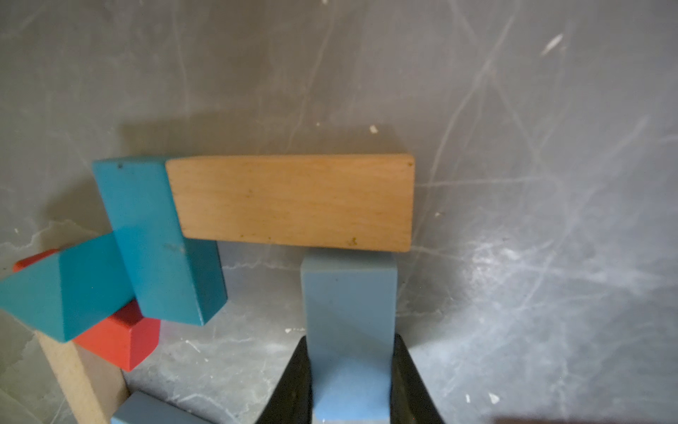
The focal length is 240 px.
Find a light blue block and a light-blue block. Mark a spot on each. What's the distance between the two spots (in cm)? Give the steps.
Light blue block: at (74, 287), depth ≈ 8.0 cm
Light-blue block: at (347, 342), depth ≈ 7.6 cm
Offset across the image ≈ 9.3 cm
Depth offset = 8.0 - 7.6 = 0.4 cm
Total distance = √(offset across the image² + depth offset²) = √(9.3² + 0.4²) = 9.3 cm
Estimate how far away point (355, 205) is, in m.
0.064
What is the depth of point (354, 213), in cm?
6.5
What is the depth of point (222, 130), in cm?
7.9
